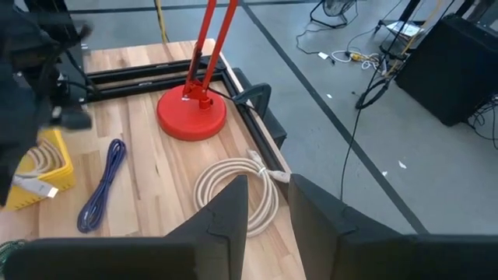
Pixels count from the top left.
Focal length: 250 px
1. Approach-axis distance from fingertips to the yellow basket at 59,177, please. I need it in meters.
Around 0.247 m to go.
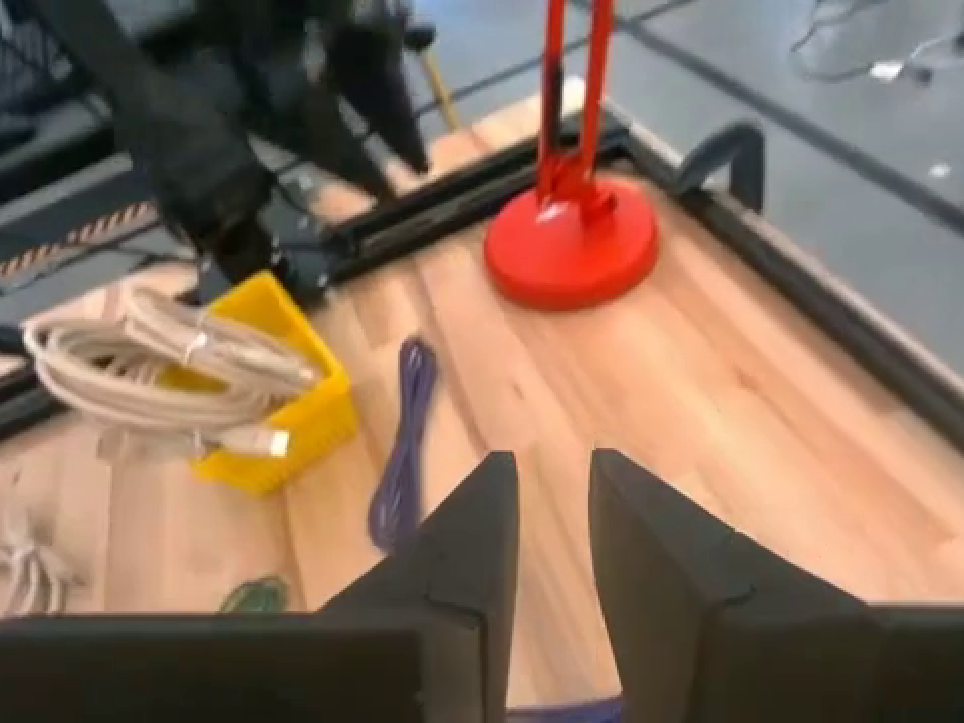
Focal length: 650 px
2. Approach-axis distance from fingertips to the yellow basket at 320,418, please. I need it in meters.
Around 0.312 m to go.
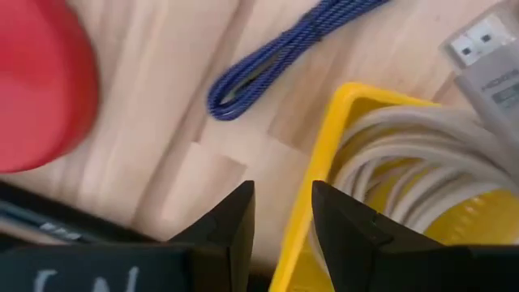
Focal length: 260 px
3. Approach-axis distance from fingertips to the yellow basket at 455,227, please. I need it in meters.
Around 0.064 m to go.
